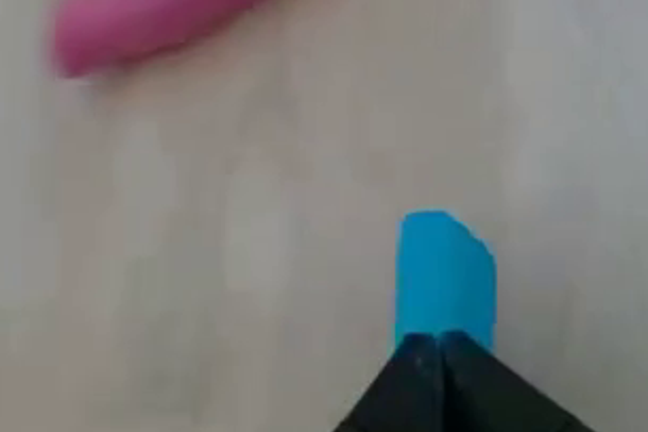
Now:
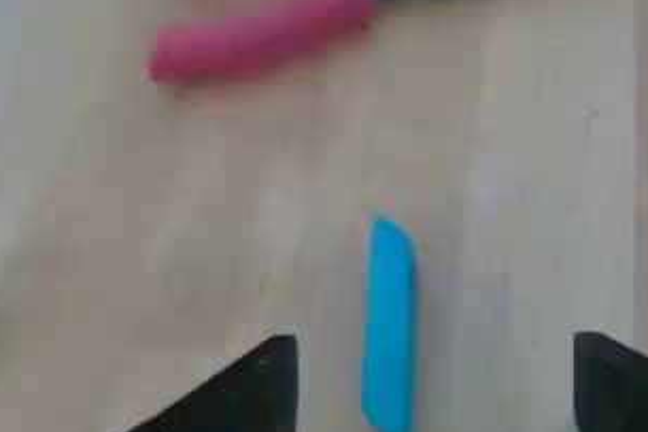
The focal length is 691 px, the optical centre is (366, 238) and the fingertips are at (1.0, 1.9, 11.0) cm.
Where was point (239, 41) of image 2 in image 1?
[162, 2]
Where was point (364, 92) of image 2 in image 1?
[341, 45]
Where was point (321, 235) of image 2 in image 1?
[317, 262]
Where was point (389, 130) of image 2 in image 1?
[384, 99]
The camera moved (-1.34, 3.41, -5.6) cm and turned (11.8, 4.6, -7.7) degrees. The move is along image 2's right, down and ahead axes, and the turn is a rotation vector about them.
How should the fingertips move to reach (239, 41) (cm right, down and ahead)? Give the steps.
Match in image 1: (162, 2)
Lens distortion: small
Corrected for the turn = (162, 2) rotated by (-11.8, -4.6, 7.7) degrees = (136, 121)
Parallax in x = 136 - 239 = -103 px
Pixels from centre = 136 - 366 = -230 px
Depth = (focal length * move right - pixels from centre * move ahead) / parallax = (691 * (-1.34) - (-230) * (-5.6)) / (-103) = (-925.94 - 1288) / (-103) = -2213.94 / (-103) = 21.5 cm
Right of the camera = (x - centre x) * depth / focal length = (239 - 366) * 21.5 / 691 = -4.0 cm
Down from the camera = (y - centre y) * depth / focal length = (41 - 238) * 21.5 / 691 = -6.1 cm
Offset = (right, down, depth) - fingertips = (-4.0, -6.1, 21.5) - (1.0, 1.9, 11.0) = (-5.0, -8.0, 10.5) cm
If I closed now, would that point be between the fingertips? no
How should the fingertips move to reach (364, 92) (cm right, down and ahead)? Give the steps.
Match in image 1: (341, 45)
Lens distortion: small
Corrected for the turn = (341, 45) rotated by (-11.8, -4.6, 7.7) degrees = (303, 186)
Parallax in y = 186 - 92 = 94 px
Pixels from centre = 186 - 238 = -52 px
Depth = (focal length * move down - pixels from centre * move ahead) / parallax = (691 * 3.41 - (-52) * (-5.6)) / 94 = (2356.31 - 291.2) / 94 = 2065.11 / 94 = 22.0 cm
Right of the camera = (x - centre x) * depth / focal length = (364 - 366) * 22.0 / 691 = -0.1 cm
Down from the camera = (y - centre y) * depth / focal length = (92 - 238) * 22.0 / 691 = -4.6 cm
Offset = (right, down, depth) - fingertips = (-0.1, -4.6, 22.0) - (1.0, 1.9, 11.0) = (-1.1, -6.5, 11.0) cm
If I closed now, would that point be between the fingertips? no
